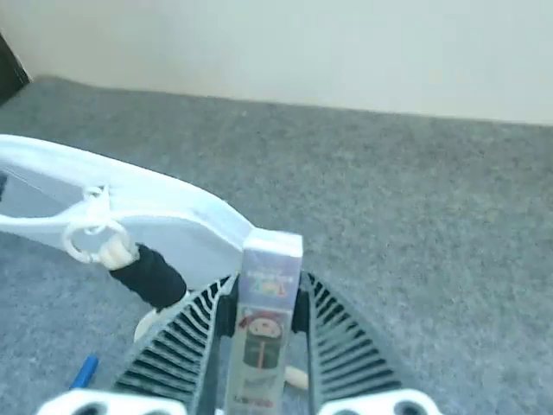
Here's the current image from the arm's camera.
(1) Looking at this photo, what's the depth of the eraser seen at 267,325?
Solution: 0.119 m
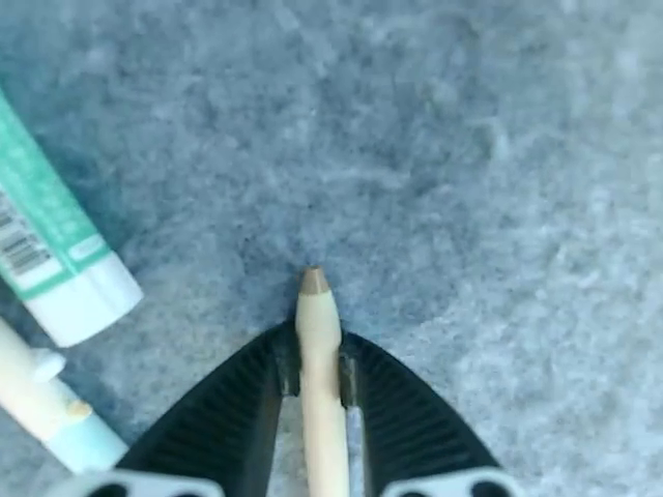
(2) Looking at this photo, what's the depth of the surface at 251,367?
Solution: 0.102 m
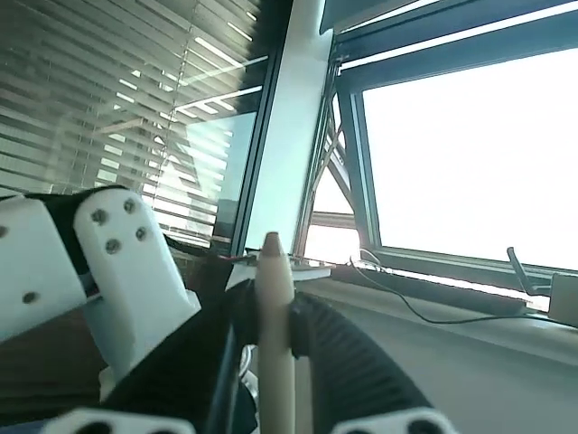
(3) Looking at this photo, what's the depth of the cream pen seen at 272,272?
Solution: 0.114 m
